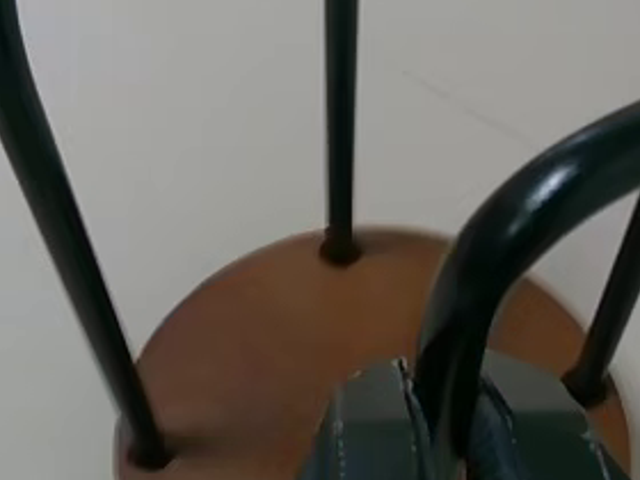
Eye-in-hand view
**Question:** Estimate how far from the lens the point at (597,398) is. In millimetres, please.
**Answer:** It's about 198mm away.

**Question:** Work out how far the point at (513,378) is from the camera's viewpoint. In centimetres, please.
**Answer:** 8.1cm.

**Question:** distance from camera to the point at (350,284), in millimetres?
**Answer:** The point at (350,284) sits about 219mm away.

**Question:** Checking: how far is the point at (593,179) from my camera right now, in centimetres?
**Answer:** It's roughly 7.2cm from the lens.

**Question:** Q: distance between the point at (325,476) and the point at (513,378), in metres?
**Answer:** The distance is about 0.022m.

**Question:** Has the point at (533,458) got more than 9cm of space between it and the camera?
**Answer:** no

